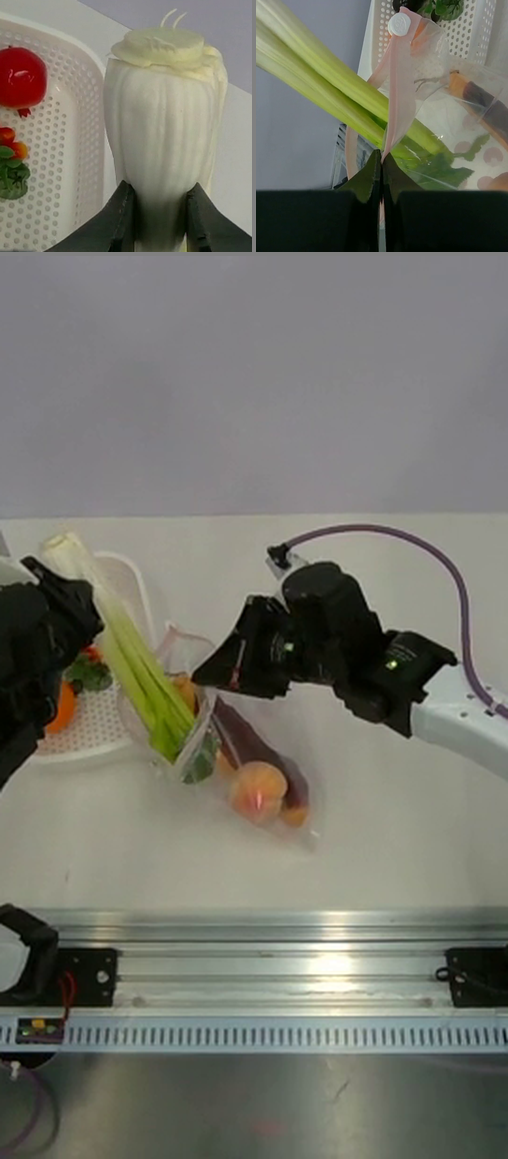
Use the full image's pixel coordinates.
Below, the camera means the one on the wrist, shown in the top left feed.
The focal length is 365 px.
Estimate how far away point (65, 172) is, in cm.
48.6
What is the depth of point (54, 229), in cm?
45.0
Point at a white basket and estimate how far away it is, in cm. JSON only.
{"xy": [79, 151], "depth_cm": 49.3}
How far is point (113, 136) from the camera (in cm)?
12.9
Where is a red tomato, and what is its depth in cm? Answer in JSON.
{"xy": [15, 77], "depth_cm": 43.6}
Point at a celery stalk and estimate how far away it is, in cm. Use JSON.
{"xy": [164, 104], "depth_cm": 11.7}
